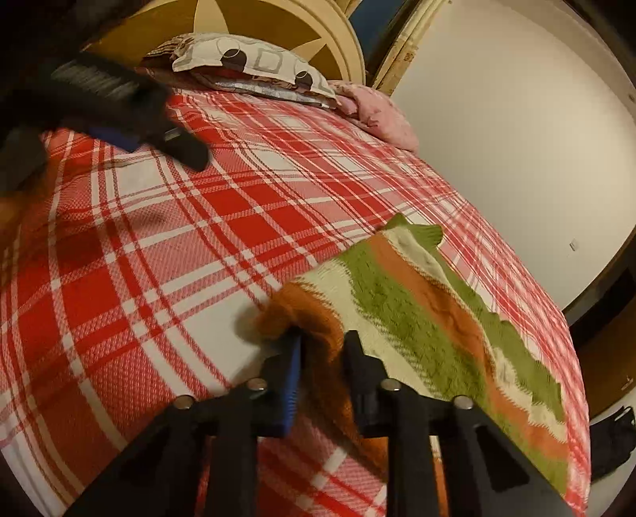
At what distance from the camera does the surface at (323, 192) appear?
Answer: ~273 millimeters
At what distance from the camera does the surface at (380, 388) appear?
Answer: ~75 millimeters
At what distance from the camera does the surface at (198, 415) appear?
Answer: ~62 millimeters
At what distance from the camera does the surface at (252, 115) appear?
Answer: ~374 millimeters
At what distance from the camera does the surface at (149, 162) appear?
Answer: ~165 millimeters
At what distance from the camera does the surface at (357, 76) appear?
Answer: ~1055 millimeters
